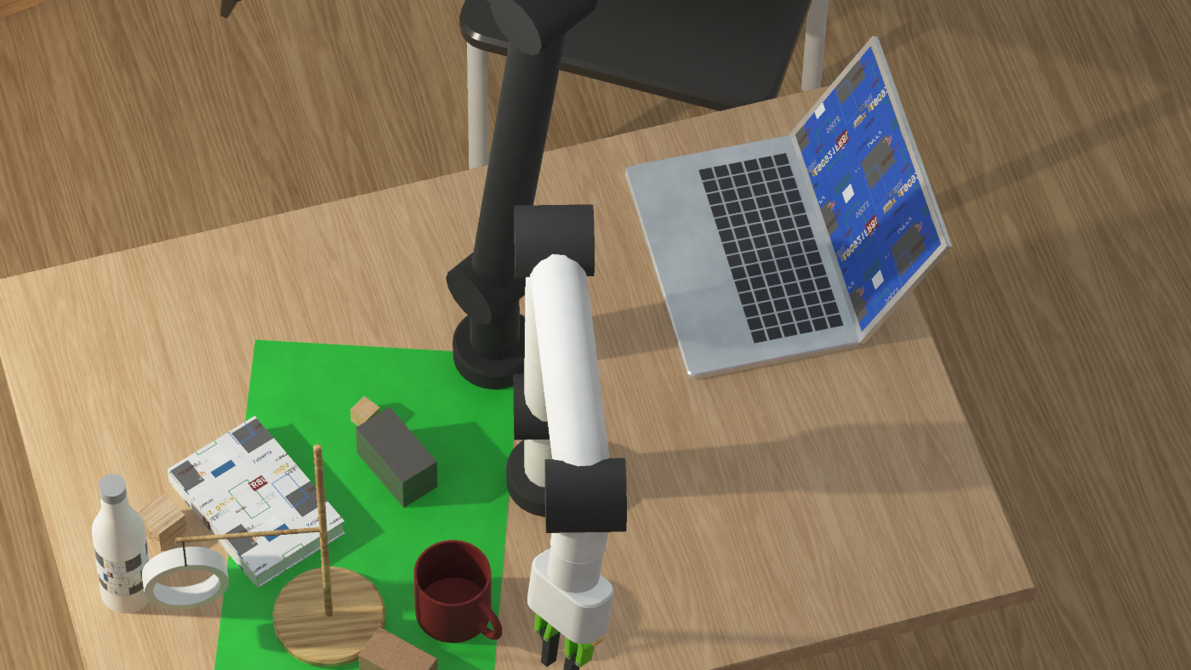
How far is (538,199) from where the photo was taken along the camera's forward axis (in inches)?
220.96

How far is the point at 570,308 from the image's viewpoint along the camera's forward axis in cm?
475.1

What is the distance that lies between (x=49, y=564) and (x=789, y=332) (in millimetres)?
1219

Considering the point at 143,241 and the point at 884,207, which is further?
the point at 143,241

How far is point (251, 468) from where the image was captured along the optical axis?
5.356 m

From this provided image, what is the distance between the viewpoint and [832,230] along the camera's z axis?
5.558 m

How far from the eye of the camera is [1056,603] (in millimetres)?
6153

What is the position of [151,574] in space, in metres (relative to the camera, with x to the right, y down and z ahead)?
(-0.499, 0.269, 5.145)

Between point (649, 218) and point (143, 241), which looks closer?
point (649, 218)

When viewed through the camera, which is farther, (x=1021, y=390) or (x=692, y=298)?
(x=1021, y=390)

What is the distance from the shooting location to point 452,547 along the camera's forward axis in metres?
5.248

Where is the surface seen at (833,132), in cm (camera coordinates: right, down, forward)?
(29.0, -24.7, 557.9)

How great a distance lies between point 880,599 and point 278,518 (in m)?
0.705

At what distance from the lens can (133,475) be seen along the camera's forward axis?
5382mm

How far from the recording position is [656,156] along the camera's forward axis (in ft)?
18.541

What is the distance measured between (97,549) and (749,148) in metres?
1.003

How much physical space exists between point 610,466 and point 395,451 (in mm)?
684

